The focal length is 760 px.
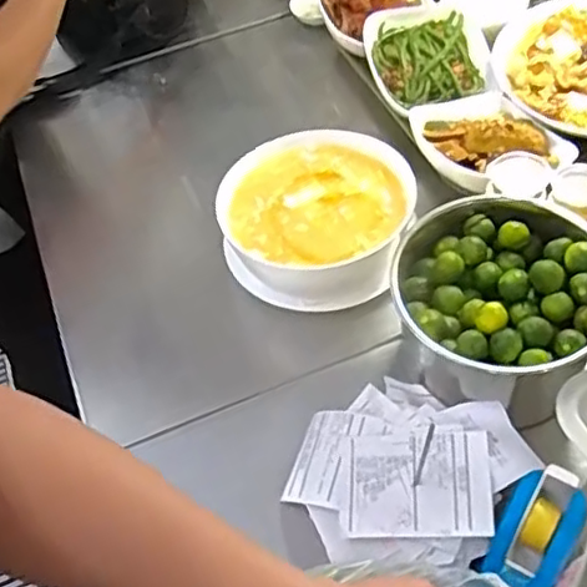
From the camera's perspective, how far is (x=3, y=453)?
1.250 ft

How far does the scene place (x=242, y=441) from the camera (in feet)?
2.175

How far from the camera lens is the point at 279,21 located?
103.7 centimetres

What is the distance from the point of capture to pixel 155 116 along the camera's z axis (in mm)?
1034

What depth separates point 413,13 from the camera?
0.890m

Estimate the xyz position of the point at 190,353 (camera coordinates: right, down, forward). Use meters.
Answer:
(-0.113, 0.066, 0.835)

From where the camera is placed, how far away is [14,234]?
0.995 meters

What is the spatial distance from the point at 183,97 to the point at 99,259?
0.818 ft

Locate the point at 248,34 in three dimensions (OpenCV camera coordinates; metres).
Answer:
(-0.062, -0.361, 1.053)

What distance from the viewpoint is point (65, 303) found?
3.306 feet

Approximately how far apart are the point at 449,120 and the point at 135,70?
1.506ft

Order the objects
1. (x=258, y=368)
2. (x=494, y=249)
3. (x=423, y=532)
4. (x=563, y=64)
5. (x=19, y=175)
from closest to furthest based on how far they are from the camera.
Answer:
(x=423, y=532), (x=494, y=249), (x=258, y=368), (x=563, y=64), (x=19, y=175)

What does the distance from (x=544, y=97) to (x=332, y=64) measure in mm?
313

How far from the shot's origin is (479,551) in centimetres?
54.8

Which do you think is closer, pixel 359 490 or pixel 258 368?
pixel 359 490

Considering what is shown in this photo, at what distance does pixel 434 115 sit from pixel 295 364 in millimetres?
311

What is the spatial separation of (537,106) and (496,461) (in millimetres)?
432

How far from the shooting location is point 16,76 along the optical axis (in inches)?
30.76

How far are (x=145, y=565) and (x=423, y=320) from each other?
11.41 inches

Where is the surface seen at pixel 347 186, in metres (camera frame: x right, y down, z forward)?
(0.053, -0.105, 0.741)

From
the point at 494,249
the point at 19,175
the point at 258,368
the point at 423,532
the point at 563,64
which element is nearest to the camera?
the point at 423,532

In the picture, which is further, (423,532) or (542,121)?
(542,121)

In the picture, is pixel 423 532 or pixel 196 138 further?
pixel 196 138
